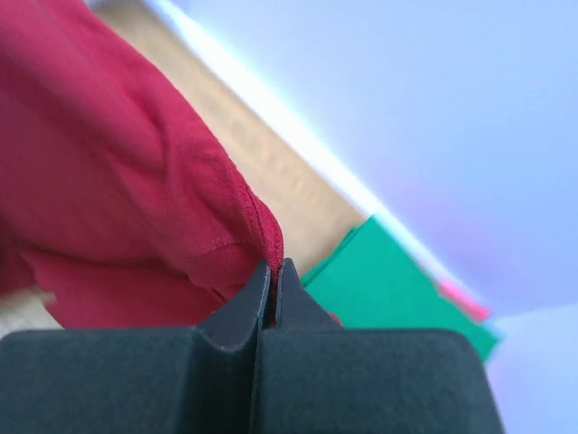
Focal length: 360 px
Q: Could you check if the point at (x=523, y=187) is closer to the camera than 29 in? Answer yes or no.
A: yes
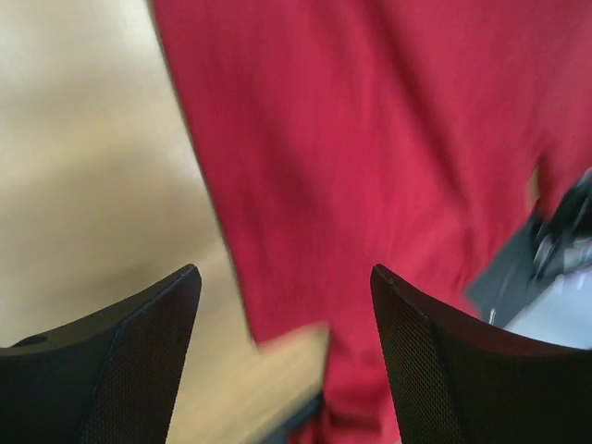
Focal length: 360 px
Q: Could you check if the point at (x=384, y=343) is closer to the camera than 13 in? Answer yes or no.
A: yes
